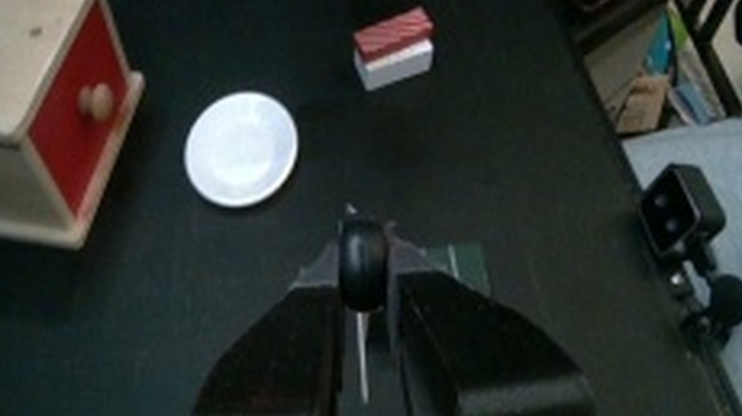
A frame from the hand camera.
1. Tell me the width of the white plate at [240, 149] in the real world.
3.8 inches
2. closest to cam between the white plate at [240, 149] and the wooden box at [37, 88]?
the wooden box
